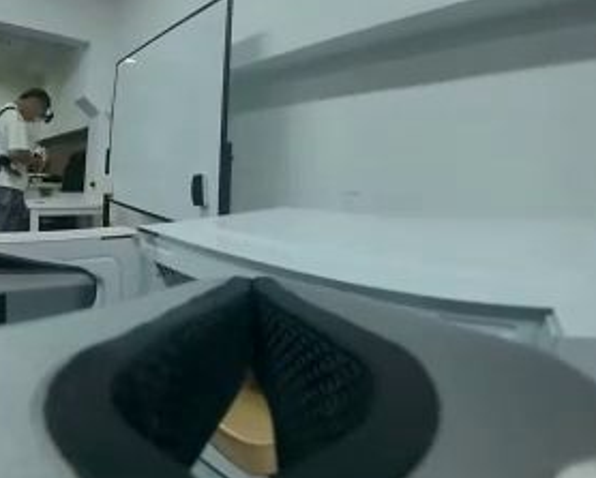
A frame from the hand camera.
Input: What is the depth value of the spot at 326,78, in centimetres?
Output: Approx. 107.8 cm
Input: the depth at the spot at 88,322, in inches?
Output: Approx. 3.1 in
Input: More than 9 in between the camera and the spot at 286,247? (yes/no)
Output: Yes
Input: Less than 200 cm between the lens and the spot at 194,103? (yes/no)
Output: Yes
